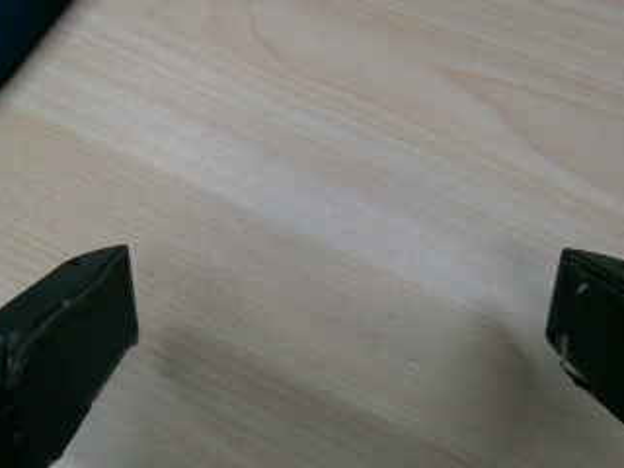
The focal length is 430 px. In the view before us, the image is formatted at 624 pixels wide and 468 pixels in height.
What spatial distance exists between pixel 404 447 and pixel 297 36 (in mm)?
126

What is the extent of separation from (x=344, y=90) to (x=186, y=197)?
0.059m

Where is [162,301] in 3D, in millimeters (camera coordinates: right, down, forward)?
(-38, 17, 108)

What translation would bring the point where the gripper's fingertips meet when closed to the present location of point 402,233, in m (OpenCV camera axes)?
(0.018, -0.007, 0.003)

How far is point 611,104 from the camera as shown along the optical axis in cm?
13.2

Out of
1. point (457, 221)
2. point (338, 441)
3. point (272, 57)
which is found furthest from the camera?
point (272, 57)

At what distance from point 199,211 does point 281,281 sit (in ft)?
0.100

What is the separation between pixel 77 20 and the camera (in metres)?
0.143

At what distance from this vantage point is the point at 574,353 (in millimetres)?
80

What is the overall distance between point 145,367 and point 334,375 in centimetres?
4.6

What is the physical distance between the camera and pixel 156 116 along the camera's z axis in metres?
0.129

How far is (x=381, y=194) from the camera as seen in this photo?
0.120 metres

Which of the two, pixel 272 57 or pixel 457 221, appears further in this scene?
pixel 272 57

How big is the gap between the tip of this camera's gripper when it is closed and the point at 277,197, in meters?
0.024

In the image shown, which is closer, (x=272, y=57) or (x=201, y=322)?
(x=201, y=322)

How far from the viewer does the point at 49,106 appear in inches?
5.12

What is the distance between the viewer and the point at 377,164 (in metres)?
0.123

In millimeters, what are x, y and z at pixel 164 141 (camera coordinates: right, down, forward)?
(-44, -28, 125)

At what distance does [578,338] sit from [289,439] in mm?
63

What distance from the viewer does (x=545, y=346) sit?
0.345ft

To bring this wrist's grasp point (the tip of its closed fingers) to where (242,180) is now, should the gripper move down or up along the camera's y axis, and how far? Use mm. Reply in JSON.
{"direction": "up", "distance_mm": 22}

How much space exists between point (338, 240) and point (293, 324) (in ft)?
0.083

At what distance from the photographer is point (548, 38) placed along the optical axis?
0.464 ft

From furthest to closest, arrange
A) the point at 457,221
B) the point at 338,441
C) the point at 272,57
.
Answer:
1. the point at 272,57
2. the point at 457,221
3. the point at 338,441

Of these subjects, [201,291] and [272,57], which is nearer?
[201,291]

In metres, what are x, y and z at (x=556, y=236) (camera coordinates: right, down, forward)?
(0.066, 0.001, 0.115)

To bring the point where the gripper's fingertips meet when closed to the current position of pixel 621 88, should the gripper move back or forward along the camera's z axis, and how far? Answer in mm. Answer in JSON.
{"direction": "forward", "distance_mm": 21}
